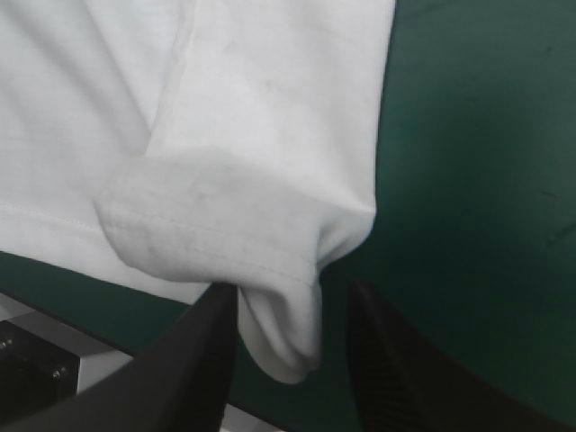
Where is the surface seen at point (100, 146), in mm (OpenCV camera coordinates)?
(-72, -19, 172)

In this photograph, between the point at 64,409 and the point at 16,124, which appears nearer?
the point at 64,409

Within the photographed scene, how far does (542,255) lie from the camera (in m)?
0.124

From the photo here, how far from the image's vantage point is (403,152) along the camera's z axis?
0.133 metres

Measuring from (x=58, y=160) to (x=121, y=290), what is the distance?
0.059m

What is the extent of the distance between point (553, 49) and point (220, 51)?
0.304 feet

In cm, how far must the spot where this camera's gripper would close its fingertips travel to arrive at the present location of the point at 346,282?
3.1

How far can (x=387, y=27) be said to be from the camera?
127 mm

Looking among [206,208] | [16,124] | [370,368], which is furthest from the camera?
[16,124]

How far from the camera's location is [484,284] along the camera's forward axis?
0.432 ft

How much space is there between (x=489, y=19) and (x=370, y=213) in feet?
0.202

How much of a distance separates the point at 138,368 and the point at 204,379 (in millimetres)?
13

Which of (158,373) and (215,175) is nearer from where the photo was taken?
(158,373)

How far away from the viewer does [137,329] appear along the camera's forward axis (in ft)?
0.611

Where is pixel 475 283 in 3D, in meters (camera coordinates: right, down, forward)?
(0.056, 0.026, 0.132)

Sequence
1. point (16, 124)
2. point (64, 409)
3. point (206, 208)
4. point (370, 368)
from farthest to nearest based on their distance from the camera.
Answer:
1. point (16, 124)
2. point (206, 208)
3. point (370, 368)
4. point (64, 409)

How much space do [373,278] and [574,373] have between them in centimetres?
6.1

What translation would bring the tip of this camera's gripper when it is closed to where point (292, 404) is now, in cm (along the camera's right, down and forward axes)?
(0.1, 4.4, 4.1)

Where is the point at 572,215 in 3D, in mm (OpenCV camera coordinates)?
(76, 5, 120)

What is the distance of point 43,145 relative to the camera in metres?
0.182

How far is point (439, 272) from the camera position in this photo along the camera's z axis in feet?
0.445

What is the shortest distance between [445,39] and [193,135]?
79 mm

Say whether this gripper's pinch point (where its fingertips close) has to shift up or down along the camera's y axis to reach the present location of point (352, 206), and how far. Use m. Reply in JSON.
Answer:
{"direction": "up", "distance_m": 0.029}

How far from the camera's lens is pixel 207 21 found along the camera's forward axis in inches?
5.50

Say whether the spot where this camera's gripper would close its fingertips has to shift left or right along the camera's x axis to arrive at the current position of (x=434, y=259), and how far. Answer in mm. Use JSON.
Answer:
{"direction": "right", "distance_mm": 43}

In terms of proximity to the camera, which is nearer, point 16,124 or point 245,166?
point 245,166

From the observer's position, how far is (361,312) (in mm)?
103
